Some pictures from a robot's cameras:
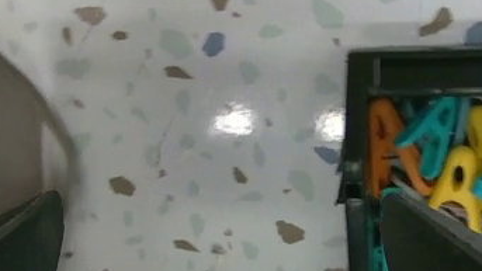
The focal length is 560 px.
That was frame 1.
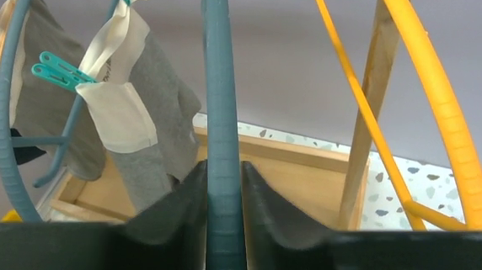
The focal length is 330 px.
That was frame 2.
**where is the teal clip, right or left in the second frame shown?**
Left.

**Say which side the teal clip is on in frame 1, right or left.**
Right.

